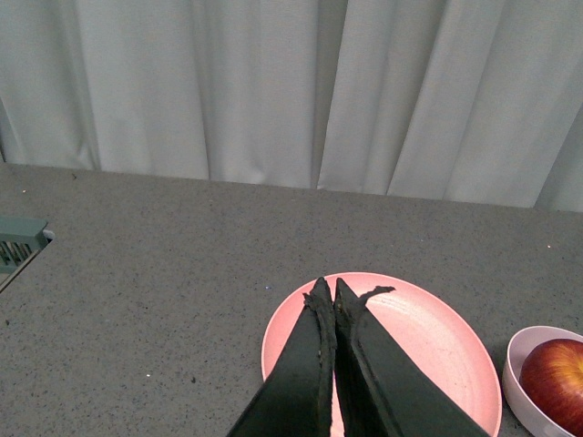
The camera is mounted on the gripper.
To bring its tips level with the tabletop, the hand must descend 26.2 cm.
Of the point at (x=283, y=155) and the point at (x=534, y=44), the point at (x=534, y=44) is higher.
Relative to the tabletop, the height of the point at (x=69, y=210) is 0.0 cm.
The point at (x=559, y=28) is 28.7 cm above the tabletop.
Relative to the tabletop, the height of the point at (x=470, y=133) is 12.9 cm.
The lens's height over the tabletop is 33.6 cm.
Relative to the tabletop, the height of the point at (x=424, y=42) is 25.8 cm.
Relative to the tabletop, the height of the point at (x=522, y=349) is 2.8 cm.
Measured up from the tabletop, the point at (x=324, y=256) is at 0.0 cm.
